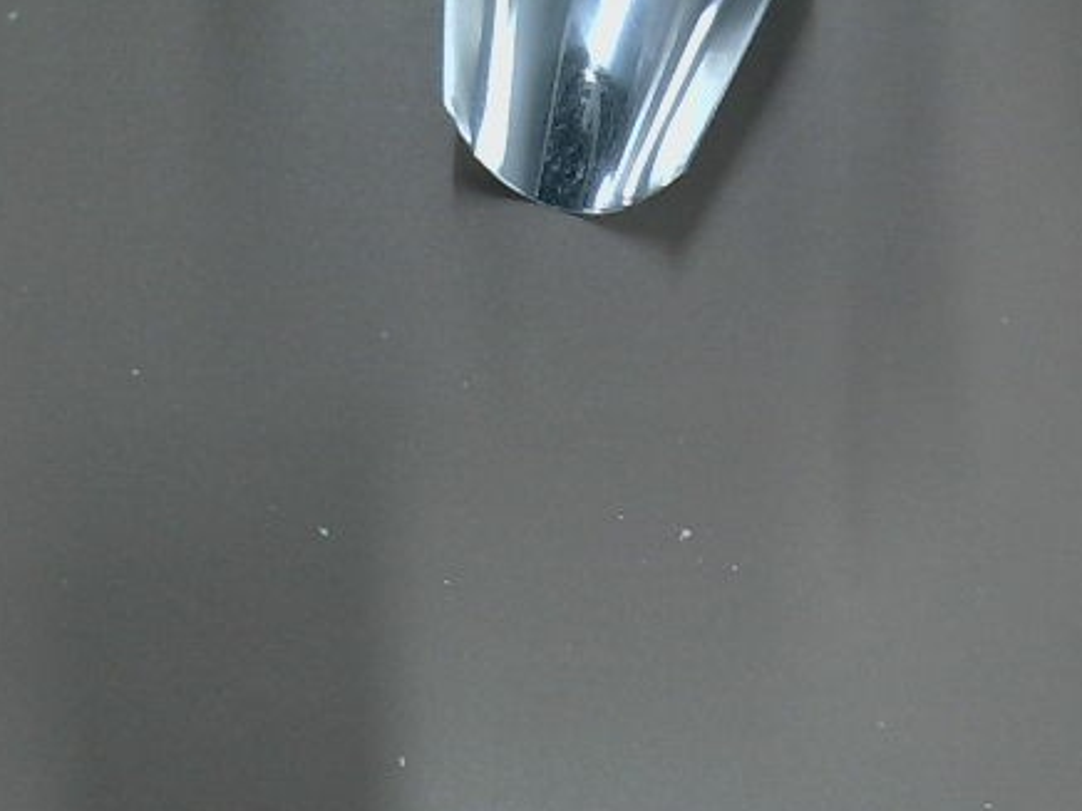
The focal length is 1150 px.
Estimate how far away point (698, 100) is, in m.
0.309
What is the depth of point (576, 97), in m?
0.309
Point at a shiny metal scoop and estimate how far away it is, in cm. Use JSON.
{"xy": [589, 58], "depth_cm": 30.6}
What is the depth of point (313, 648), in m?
0.327
